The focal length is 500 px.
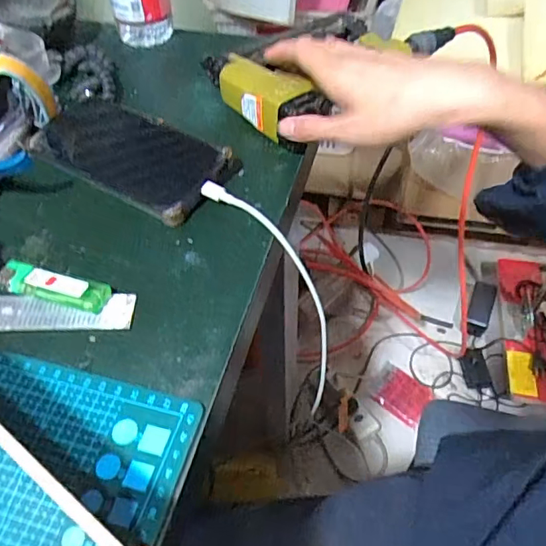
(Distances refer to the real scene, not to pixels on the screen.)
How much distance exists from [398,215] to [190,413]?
42.93 inches

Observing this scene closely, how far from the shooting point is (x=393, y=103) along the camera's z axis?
0.338m

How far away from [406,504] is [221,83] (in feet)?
1.291

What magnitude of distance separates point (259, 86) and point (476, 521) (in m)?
0.382

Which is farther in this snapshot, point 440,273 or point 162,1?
point 440,273

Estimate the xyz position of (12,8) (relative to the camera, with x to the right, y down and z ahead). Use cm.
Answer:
(-29.4, -29.9, 56.8)

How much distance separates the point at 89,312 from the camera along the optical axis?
316mm

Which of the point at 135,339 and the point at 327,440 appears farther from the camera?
the point at 327,440

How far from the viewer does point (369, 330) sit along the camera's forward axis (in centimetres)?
122.3

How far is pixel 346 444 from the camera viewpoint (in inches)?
39.27

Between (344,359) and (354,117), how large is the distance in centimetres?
88.3

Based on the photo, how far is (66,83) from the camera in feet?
1.657

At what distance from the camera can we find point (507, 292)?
1183 millimetres

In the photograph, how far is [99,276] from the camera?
34.4cm

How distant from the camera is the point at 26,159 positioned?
35.1cm

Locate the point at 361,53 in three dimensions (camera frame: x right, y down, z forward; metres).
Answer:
(0.066, -0.163, 0.379)

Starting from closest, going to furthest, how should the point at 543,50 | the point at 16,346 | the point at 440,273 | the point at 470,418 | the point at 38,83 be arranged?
the point at 16,346, the point at 38,83, the point at 470,418, the point at 543,50, the point at 440,273

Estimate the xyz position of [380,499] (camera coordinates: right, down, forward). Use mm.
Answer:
(89, 188, 417)

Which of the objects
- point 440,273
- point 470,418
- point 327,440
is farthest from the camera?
point 440,273

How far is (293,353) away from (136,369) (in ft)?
2.493

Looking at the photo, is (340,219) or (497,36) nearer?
(497,36)

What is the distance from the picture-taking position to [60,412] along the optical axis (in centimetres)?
27.4

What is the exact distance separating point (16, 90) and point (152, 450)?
316 millimetres
